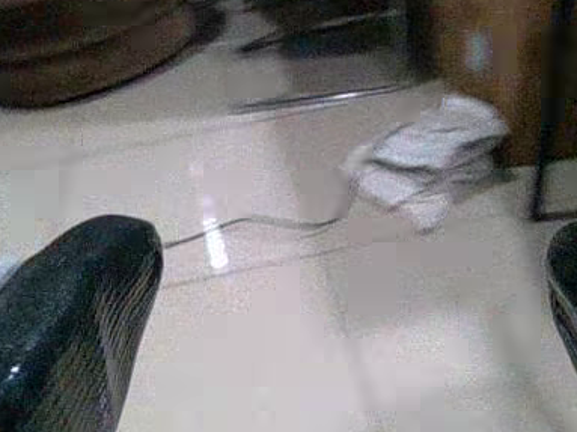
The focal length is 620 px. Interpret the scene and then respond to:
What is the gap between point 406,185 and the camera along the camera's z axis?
1.267 m

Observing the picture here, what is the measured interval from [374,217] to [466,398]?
42.9 centimetres

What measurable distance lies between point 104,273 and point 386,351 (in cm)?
95.5

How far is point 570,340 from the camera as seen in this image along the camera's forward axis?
0.103 meters

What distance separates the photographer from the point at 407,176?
127.1 cm

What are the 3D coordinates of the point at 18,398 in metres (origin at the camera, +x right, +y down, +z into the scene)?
(-0.027, 0.018, 0.062)

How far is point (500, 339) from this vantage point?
3.221 ft

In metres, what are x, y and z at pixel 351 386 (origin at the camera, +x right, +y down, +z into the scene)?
(0.098, 0.263, 0.956)

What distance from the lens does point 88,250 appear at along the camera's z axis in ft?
0.277

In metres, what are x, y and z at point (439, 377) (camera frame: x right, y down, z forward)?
(0.233, 0.249, 0.949)

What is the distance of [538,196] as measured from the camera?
1.141m

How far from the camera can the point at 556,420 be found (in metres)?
0.876

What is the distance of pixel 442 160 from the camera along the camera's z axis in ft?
3.979

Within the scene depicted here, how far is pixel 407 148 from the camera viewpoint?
1276 millimetres

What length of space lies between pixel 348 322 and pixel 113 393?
38.58 inches
